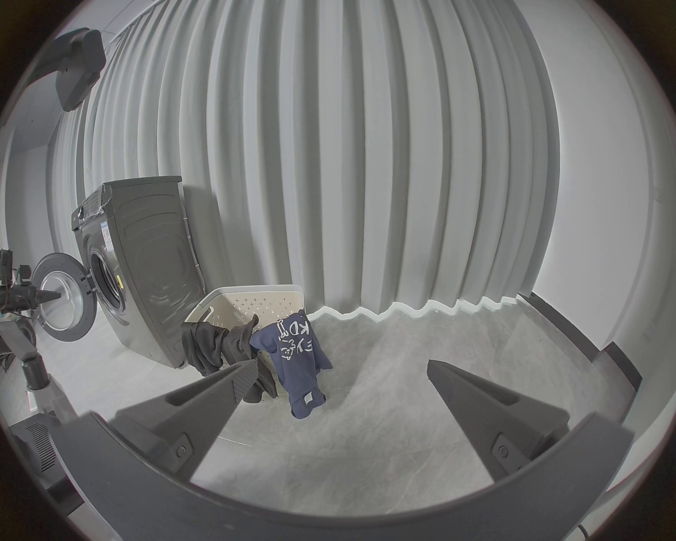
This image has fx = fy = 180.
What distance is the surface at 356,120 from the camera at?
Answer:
659 mm.
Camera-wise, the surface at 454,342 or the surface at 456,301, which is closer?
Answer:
The surface at 454,342.
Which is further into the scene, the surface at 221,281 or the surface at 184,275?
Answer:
The surface at 221,281.
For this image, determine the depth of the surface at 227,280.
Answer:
1027 mm.
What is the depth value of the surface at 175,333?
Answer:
635 mm.
